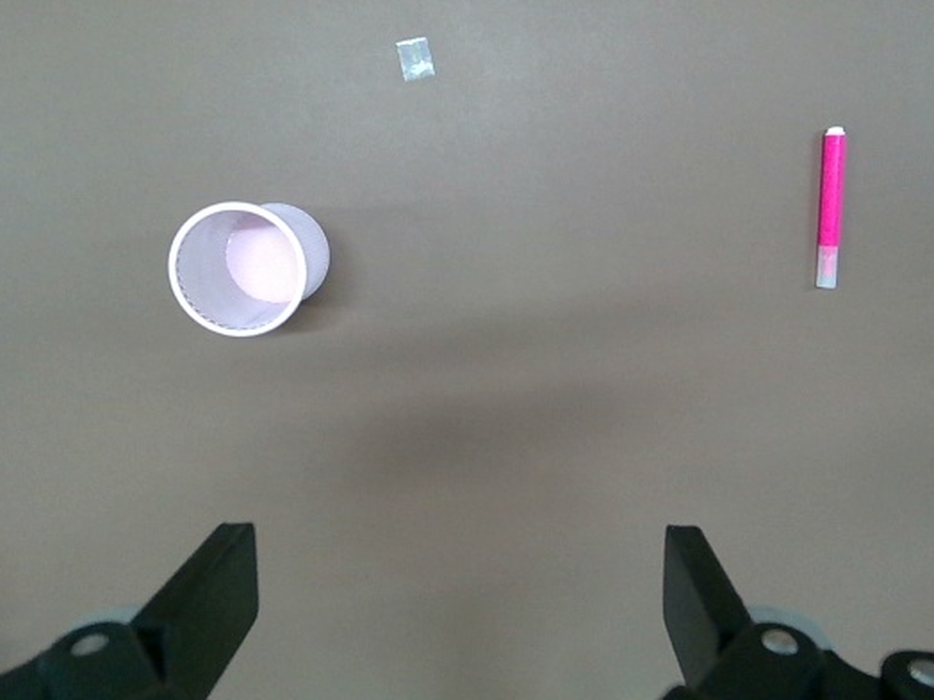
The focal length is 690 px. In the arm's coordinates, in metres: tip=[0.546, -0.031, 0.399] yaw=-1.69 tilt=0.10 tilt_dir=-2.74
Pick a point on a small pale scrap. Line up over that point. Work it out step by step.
Small pale scrap: at (416, 57)
Going straight down, the gripper lands at: (469, 273)
Offset right in the image ~ -0.037 m
Offset up in the image ~ 0.168 m
Image right, in the arm's axes = (cos(yaw), sin(yaw)) = (cos(-1.69), sin(-1.69)) = (-0.119, -0.993)
Image up, in the arm's axes = (-sin(yaw), cos(yaw)) = (0.993, -0.119)
Move = offset right * image right + offset up * image up = -0.037 * (-0.119, -0.993) + 0.168 * (0.993, -0.119) = (0.171, 0.017) m
Target = tip + move = (0.546, -0.031) + (0.171, 0.017) = (0.717, -0.014) m
Length of the move = sqrt(0.171**2 + 0.017**2) = 0.172 m
Lined up to begin with (within 0.02 m)? 0.172 >= 0.02, so no
